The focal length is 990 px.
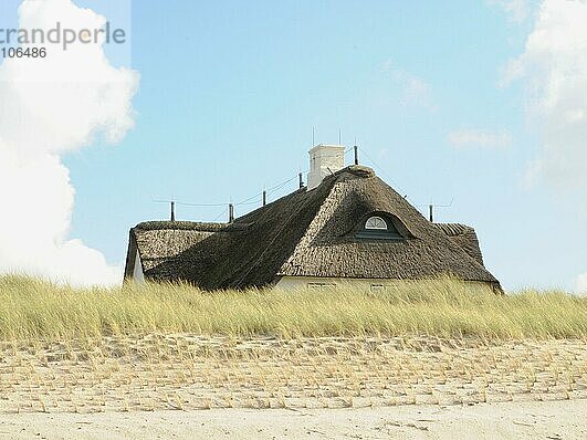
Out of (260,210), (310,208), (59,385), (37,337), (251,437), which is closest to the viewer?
(251,437)

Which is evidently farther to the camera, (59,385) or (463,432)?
(59,385)

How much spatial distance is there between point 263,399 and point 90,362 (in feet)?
10.2

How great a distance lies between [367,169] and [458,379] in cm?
1797

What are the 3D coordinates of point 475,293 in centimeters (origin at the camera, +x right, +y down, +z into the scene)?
(413, 166, 2236)

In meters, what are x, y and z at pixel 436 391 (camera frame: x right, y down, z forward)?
(1.74, 2.10, 12.09)

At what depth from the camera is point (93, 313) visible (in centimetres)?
1538

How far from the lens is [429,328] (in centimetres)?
1595

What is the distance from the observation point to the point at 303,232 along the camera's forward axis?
90.2ft

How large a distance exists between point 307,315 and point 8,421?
22.3 ft

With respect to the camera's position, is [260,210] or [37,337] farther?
[260,210]

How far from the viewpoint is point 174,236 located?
34.0 meters

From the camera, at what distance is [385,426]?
33.6 ft

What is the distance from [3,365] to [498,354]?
702 centimetres

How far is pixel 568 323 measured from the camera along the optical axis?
16987 mm

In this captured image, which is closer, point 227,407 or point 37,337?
point 227,407

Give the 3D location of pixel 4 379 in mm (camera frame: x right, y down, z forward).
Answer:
(-3582, 1983, 12284)

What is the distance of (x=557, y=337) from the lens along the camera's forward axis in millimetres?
16394

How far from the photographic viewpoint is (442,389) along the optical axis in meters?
12.3

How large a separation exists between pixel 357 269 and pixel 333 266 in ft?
2.23

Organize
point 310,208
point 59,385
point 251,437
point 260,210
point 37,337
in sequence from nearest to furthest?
point 251,437
point 59,385
point 37,337
point 310,208
point 260,210

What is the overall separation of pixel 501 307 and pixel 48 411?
36.1 ft

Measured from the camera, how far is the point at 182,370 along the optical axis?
12918mm
